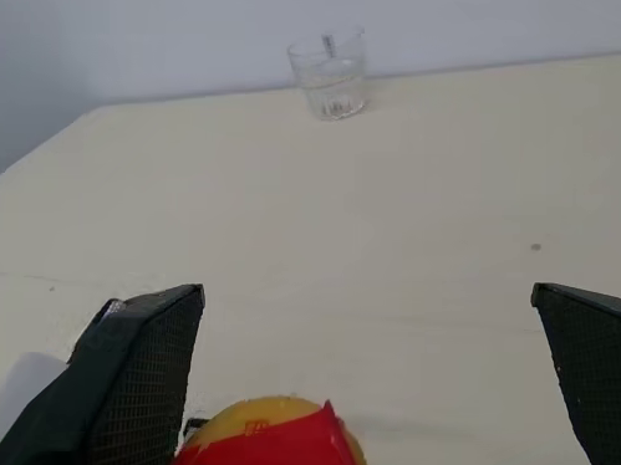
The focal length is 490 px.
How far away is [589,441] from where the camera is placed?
8.1 centimetres

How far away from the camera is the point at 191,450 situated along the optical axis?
0.084 m

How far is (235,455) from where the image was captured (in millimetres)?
81

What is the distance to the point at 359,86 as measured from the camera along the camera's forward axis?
21.06 inches

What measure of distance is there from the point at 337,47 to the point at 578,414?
0.523 metres

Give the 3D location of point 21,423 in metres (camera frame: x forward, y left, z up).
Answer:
(0.058, 0.034, -0.023)

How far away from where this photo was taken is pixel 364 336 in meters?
0.290

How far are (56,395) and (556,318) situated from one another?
0.085 metres

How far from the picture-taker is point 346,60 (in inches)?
21.12

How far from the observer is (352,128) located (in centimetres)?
51.2

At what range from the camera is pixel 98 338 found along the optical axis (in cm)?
7.0

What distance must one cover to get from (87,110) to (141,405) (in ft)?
2.766

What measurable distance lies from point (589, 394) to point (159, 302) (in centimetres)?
7.5

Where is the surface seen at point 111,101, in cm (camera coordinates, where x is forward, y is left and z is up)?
(78.8, 31.3, 20.6)

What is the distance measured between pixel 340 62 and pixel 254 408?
0.496 m

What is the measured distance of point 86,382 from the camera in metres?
0.062

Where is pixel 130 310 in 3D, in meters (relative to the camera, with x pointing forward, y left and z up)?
(0.079, 0.029, -0.012)

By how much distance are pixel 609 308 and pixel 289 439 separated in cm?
5.6
